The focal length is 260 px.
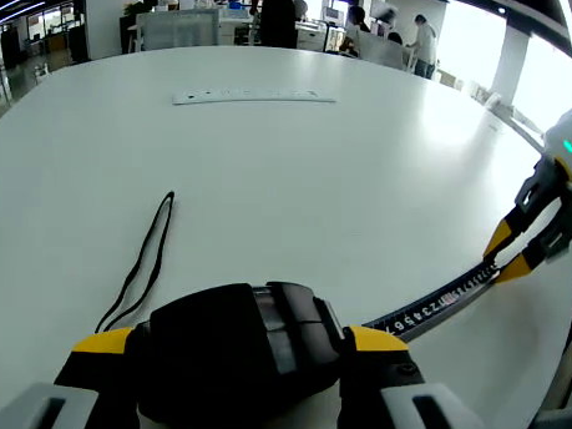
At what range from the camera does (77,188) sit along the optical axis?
200 millimetres

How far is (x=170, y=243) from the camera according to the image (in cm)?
18.1

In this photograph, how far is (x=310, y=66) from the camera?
2.275ft

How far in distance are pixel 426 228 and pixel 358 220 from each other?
3.26 inches

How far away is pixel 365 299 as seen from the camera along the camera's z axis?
0.583 feet

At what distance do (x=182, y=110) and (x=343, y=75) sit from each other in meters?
0.53

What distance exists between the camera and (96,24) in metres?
2.93

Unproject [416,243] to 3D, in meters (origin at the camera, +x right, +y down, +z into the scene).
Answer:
(0.126, 0.028, 0.229)

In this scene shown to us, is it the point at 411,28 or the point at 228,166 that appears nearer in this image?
the point at 228,166

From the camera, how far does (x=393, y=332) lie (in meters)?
0.15

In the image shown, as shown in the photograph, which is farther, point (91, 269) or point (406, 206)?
point (406, 206)

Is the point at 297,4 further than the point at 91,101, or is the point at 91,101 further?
the point at 297,4

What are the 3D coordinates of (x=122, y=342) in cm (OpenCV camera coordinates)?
(-6.0, 4.9, 7.6)

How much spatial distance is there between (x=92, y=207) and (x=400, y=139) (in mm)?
442

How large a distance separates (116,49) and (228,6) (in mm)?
2343

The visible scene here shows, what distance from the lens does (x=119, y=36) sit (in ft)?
10.99

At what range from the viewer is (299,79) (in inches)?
21.76
